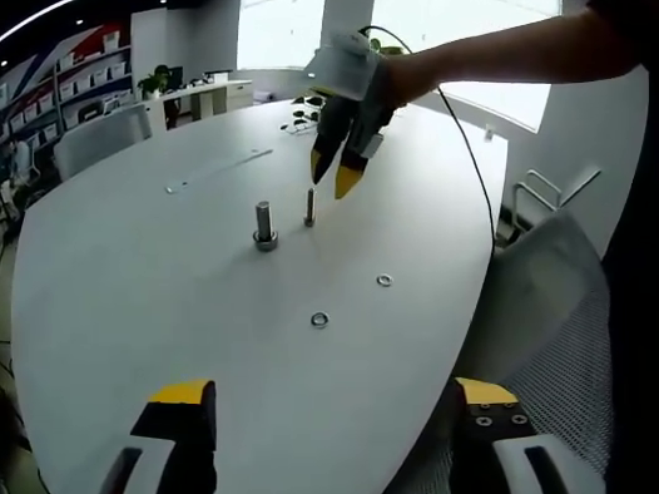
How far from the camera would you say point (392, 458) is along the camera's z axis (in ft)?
0.551

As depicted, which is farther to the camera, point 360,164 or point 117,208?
point 117,208

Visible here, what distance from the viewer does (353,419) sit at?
0.645ft

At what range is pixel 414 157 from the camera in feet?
2.400

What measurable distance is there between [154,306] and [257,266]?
14.3 cm

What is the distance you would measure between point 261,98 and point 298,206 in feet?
11.109

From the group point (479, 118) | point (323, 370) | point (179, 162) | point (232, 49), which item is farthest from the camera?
point (232, 49)

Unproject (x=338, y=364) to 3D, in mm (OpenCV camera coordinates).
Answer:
(9, 113, 239)

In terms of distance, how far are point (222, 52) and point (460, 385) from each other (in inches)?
183.60

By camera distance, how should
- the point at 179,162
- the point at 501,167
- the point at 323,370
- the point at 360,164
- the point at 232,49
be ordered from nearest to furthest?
the point at 323,370, the point at 360,164, the point at 179,162, the point at 501,167, the point at 232,49

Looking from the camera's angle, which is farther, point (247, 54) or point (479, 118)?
point (247, 54)

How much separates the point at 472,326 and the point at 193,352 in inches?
13.07

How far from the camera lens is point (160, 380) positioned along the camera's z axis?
0.647ft

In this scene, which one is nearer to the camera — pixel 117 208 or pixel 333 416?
pixel 333 416

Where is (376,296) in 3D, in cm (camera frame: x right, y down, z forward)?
(5.6, 5.9, 31.0)

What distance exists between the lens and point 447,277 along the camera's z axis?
13.67 inches

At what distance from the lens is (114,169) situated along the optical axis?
0.587 metres

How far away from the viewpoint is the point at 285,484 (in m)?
0.145

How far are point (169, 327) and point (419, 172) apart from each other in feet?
2.069

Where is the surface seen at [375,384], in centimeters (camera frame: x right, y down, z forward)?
(4.4, 12.9, 22.5)

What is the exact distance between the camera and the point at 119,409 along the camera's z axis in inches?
6.33

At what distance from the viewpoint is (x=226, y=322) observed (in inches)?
10.29

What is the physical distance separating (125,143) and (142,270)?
0.822 meters
